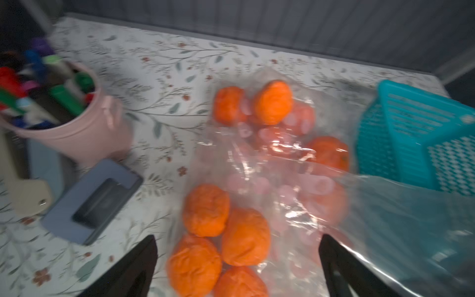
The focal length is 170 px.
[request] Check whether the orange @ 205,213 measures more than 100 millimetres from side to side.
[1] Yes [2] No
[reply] [2]
